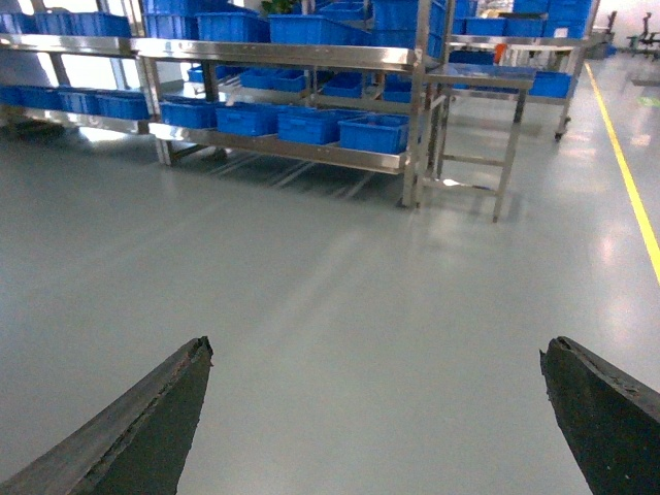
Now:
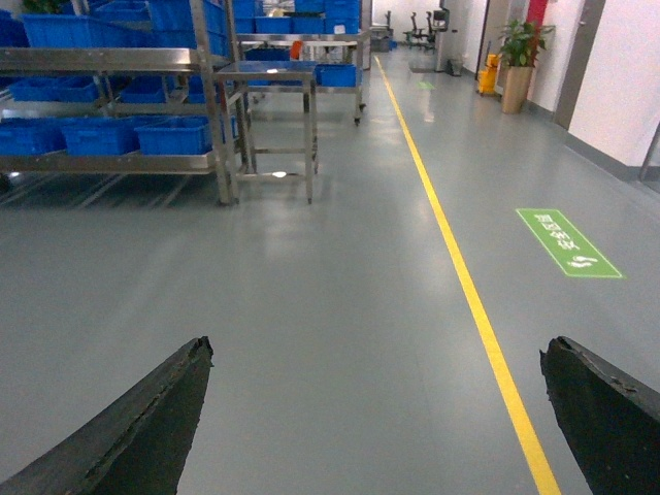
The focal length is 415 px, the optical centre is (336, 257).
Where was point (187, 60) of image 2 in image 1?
[403, 60]
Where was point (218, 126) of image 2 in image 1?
[416, 128]
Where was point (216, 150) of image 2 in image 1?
[409, 151]
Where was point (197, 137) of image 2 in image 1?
[394, 137]
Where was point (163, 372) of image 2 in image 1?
on the gripper
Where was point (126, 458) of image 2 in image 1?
on the gripper
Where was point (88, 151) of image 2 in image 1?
[294, 137]
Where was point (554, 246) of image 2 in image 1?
out of view
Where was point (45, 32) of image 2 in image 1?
[285, 30]
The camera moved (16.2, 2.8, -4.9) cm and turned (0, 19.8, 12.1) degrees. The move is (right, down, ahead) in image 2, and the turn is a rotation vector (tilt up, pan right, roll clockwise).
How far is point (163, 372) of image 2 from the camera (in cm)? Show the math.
Same point in image 1: it moves with the camera, so can't triangulate
Depth ≈ 8.3 cm
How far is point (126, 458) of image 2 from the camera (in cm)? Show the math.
Same point in image 1: it moves with the camera, so can't triangulate
Depth ≈ 6.6 cm
